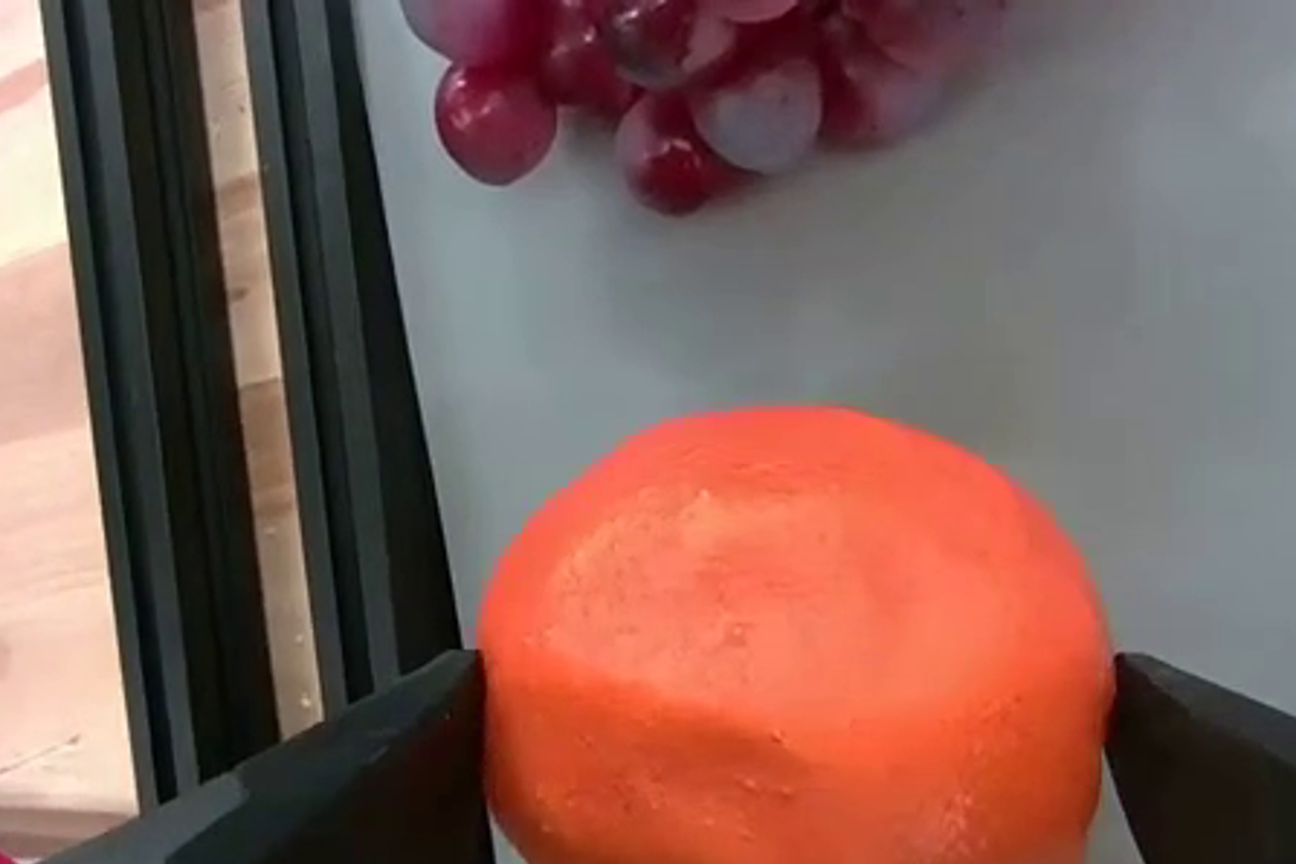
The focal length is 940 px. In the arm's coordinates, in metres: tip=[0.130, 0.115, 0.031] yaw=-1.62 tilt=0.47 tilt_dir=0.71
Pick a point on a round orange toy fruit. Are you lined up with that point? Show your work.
Round orange toy fruit: pixel (795, 633)
Going straight down, the gripper lands at: (802, 694)
Gap right in the picture ≈ 0.006 m
Gap up in the picture ≈ 0.010 m
Picture right, in the arm's axes = (cos(yaw), sin(yaw)) = (cos(-1.62), sin(-1.62)) = (-0.049, -0.999)
Picture up, in the arm's axes = (-sin(yaw), cos(yaw)) = (0.999, -0.049)
Move = gap right × picture right + gap up × picture up = 0.006 × (-0.049, -0.999) + 0.010 × (0.999, -0.049) = (0.010, -0.006) m
Target = tip + move = (0.130, 0.115) + (0.010, -0.006) = (0.140, 0.109) m
Length of the move = √(0.010² + (-0.006)²) = 0.012 m
Lined up (within 0.02 m)? 0.012 < 0.02, so yes
